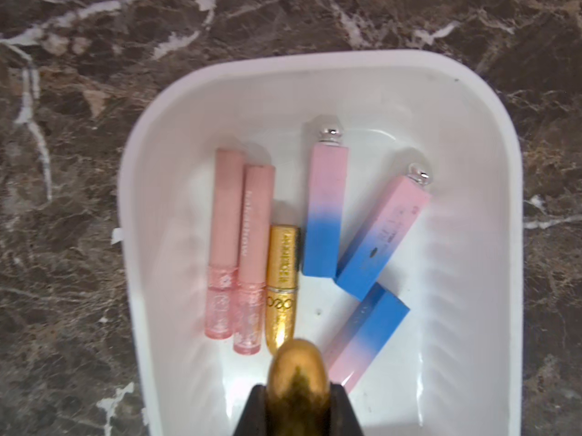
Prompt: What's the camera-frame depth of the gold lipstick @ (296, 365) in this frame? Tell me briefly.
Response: I'd estimate 0.084 m.

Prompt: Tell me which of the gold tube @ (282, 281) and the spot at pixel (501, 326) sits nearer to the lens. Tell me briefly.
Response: The spot at pixel (501, 326) is the nearer one.

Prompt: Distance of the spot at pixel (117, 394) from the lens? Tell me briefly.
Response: Depth: 0.200 m.

